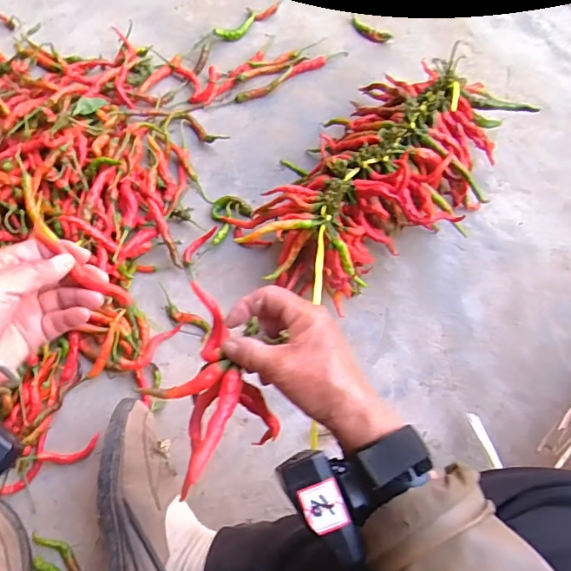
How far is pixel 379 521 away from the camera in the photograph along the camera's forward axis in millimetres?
286

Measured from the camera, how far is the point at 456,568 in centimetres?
25.9

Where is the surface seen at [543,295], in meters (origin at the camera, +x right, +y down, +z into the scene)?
(0.320, 0.012, 0.604)

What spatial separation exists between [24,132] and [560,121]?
72.1cm

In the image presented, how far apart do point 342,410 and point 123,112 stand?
1.745 feet

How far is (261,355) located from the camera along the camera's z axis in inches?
12.79

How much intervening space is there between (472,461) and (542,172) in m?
0.393

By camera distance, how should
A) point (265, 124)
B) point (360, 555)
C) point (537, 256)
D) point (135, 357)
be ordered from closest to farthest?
point (360, 555) < point (135, 357) < point (537, 256) < point (265, 124)

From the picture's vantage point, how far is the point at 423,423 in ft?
1.815

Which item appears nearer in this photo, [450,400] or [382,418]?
[382,418]

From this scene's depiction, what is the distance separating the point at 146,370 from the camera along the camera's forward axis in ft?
1.851

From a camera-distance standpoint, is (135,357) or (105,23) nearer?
(135,357)

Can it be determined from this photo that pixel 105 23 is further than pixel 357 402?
Yes

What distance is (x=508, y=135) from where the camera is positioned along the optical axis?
2.221 feet

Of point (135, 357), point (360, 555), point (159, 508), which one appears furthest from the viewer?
point (135, 357)

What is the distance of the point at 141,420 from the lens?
0.487 meters

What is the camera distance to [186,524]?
1.534 ft

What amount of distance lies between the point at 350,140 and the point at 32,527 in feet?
1.845

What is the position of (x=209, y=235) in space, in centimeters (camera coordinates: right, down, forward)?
(-9.5, -6.3, 61.1)

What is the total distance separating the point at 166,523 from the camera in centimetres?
45.8

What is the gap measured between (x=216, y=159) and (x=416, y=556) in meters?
0.535

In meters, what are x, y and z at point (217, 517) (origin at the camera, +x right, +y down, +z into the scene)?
(-0.073, 0.248, 0.519)

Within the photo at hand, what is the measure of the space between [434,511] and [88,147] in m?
0.561
